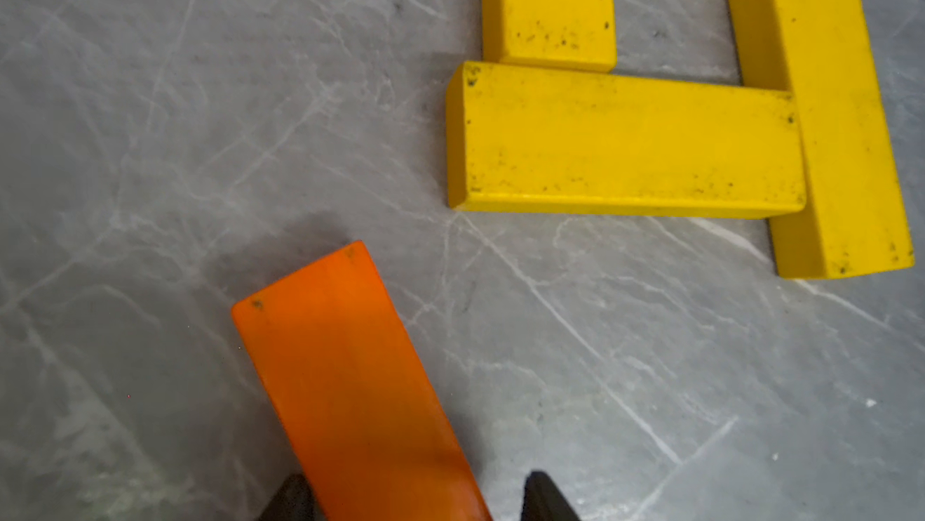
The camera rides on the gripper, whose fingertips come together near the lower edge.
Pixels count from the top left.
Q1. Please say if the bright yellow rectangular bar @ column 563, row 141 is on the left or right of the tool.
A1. To grasp the bright yellow rectangular bar @ column 563, row 141, the jaws have to slide right.

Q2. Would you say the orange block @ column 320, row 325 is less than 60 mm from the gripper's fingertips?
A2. Yes.

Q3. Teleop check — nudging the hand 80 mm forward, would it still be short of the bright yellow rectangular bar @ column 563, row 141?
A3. No.

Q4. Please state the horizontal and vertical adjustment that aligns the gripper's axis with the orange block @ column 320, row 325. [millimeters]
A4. The sideways and vertical offset from the gripper's axis to the orange block @ column 320, row 325 is 20 mm left and 30 mm up.

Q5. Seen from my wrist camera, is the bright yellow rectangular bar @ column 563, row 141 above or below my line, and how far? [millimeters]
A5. The up/down offset of the bright yellow rectangular bar @ column 563, row 141 from the tool axis, in the gripper's frame, is 57 mm up.

